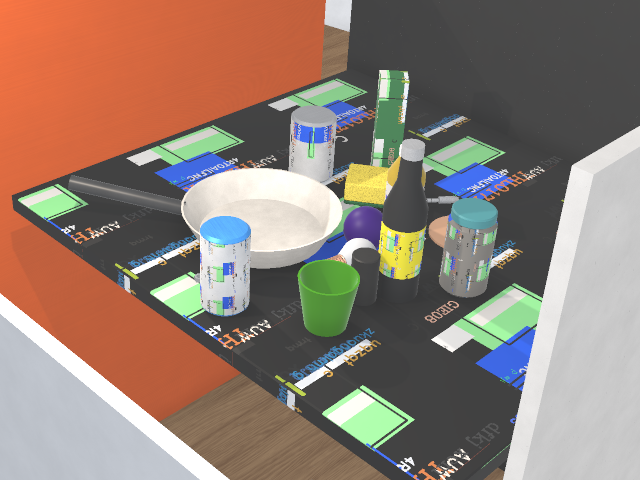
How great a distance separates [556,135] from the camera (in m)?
1.78

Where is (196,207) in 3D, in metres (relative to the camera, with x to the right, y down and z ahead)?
(-0.188, -0.049, 1.532)

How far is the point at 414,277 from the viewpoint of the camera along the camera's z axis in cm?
138.0

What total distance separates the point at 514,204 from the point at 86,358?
904mm

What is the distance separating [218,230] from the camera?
1.30 metres

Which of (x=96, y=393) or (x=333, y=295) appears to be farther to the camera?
(x=333, y=295)

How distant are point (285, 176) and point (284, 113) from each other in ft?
1.01

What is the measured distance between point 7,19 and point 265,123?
19.39 inches

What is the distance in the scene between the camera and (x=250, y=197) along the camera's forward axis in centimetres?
159.8

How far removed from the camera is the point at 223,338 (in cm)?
130.6

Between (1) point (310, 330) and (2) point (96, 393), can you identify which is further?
(1) point (310, 330)

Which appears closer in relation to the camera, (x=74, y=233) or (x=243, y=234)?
(x=243, y=234)

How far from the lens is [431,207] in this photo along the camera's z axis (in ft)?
5.30

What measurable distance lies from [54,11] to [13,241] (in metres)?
0.40

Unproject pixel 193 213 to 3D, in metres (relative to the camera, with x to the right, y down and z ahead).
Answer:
(-0.190, -0.040, 1.517)

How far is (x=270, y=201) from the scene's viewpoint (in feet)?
5.24

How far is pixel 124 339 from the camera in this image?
2.05 m
